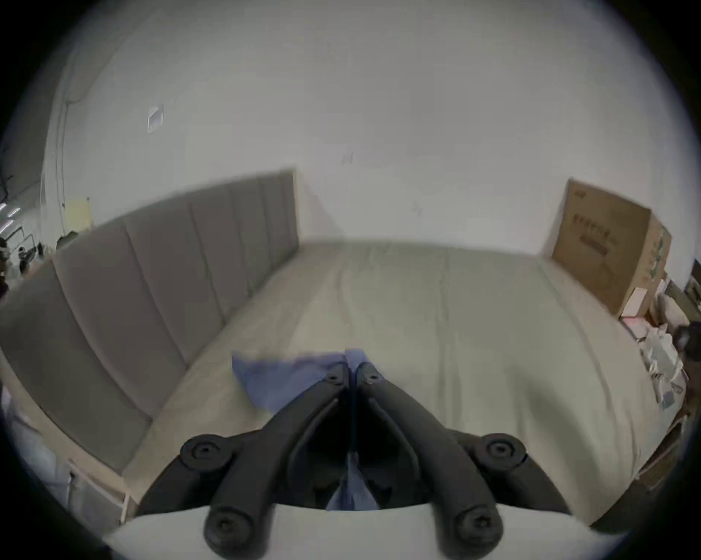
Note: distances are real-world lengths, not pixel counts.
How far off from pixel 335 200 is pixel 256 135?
21.66 inches

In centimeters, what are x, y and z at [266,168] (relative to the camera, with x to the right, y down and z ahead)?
(-42.8, -57.0, 92.2)

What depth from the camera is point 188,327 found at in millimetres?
368

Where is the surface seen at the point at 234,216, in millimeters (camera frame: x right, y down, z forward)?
(-322, -176, 510)

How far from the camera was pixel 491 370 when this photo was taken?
13.94 inches

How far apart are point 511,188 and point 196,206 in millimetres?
1253

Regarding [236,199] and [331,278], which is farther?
[331,278]

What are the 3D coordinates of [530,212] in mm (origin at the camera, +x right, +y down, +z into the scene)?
(957, -360, 814)

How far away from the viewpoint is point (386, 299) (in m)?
0.600

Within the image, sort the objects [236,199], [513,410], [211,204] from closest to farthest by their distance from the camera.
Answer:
[513,410] < [211,204] < [236,199]

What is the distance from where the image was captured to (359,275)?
0.737 meters

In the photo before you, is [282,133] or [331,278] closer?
[331,278]

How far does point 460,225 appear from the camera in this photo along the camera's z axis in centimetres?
92.9

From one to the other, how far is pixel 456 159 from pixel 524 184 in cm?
40.5

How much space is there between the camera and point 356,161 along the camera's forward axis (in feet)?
2.833

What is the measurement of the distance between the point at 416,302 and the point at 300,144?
872 millimetres

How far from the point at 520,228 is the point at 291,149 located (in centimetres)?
124.0

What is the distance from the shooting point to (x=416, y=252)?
3.010ft

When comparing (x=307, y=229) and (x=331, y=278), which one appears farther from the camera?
(x=307, y=229)

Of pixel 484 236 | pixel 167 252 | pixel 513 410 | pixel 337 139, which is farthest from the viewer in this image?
pixel 484 236

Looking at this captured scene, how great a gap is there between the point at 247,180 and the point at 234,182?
7.1 centimetres

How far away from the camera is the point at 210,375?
0.358 meters

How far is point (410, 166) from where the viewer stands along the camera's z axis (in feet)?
2.755
